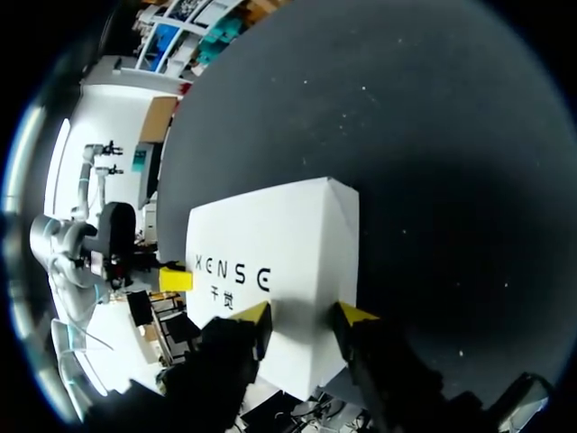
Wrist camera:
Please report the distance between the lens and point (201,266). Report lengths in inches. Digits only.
6.8
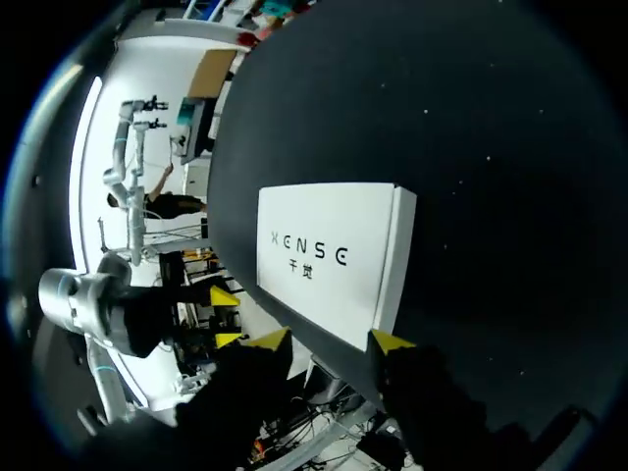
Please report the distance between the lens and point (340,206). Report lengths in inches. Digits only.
6.9
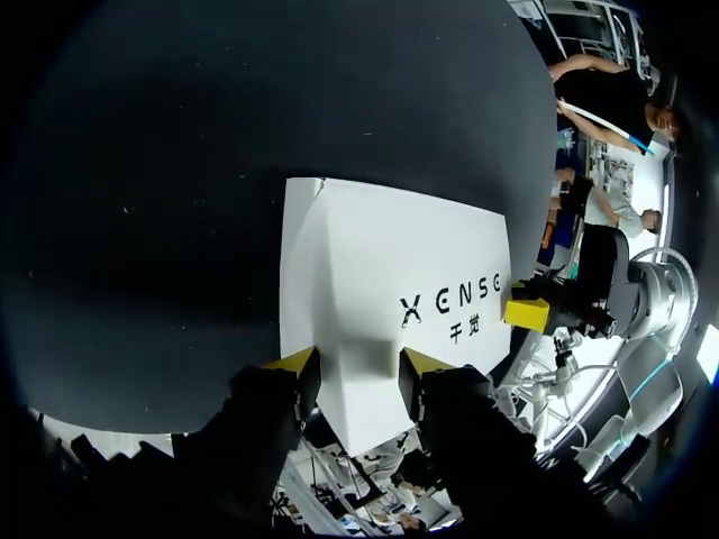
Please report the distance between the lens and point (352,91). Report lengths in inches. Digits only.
4.7
